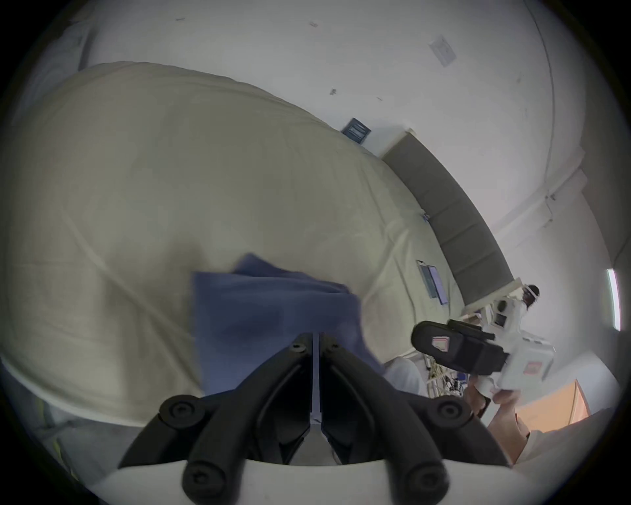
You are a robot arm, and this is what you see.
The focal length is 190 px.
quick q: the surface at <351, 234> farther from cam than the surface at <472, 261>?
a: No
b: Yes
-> a
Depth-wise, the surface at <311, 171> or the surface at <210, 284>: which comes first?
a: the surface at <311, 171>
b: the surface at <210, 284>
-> b
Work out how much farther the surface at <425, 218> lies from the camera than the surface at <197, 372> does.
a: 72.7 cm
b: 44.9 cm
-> a
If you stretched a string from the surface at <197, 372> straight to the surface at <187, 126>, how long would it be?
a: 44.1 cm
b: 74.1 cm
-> a
